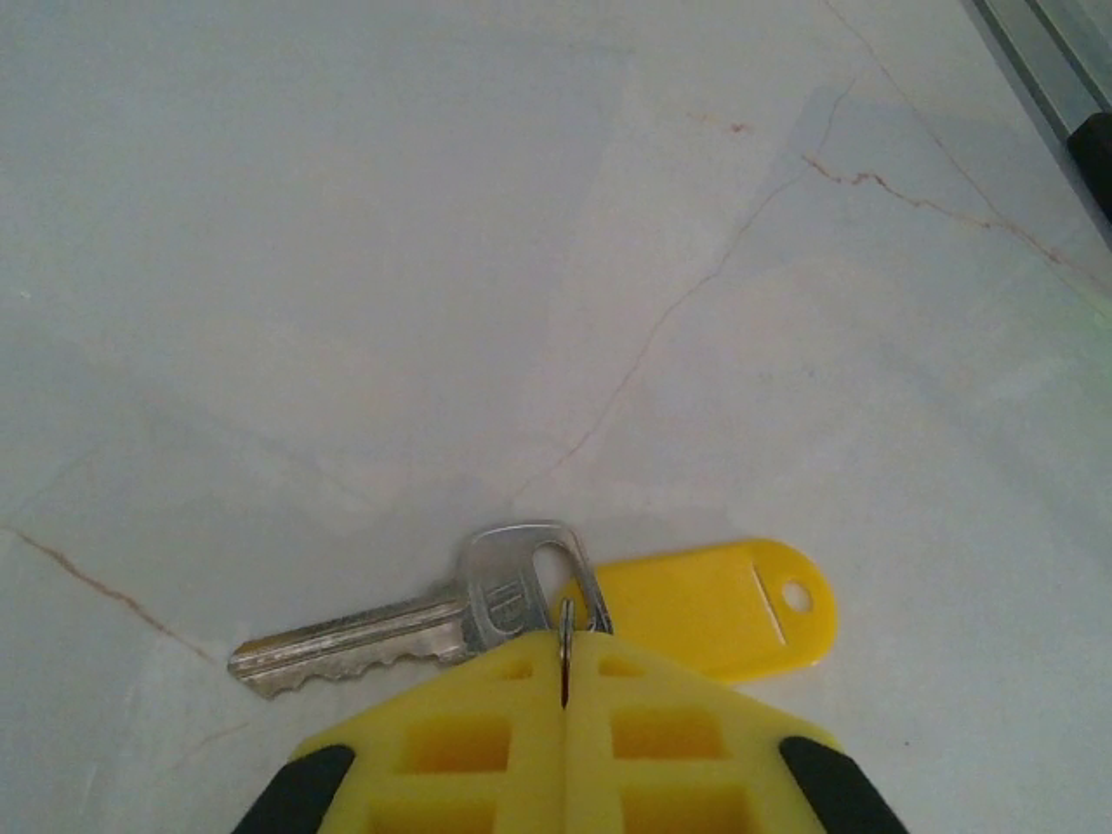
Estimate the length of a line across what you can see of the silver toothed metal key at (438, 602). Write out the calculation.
Actual size ≈ 5.2 cm
Edges: (244, 643), (593, 570)
Size in the image = √((593 - 244)² + (643 - 570)²) = 357 px
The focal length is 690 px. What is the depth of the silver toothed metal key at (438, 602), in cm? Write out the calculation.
Distance = focal length · actual size / size in the image = 690 · 5.2 / 357 = 10.1 cm
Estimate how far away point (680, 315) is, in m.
0.14
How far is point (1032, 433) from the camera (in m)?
0.15
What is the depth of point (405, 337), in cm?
12.6
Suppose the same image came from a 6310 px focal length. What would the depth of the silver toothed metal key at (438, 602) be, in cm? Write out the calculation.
Distance = focal length · actual size / size in the image = 6310 · 5.2 / 357 = 91.9 cm
